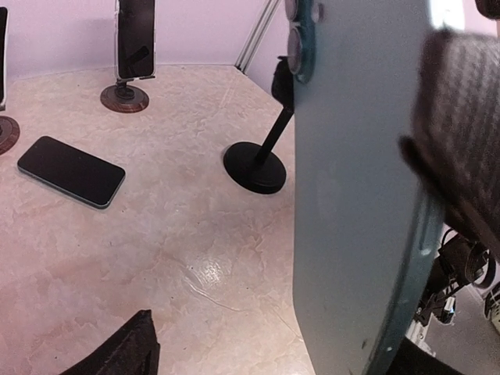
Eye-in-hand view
> How far left or right of the fingertips is the black phone at column 80, row 175?
A. left: 21.7 centimetres
B. right: 21.7 centimetres
A
> If we only count the gripper's forward direction, how far is the black phone at column 80, row 175 from the fingertips?
A. 10.3 centimetres
B. 22.1 centimetres
B
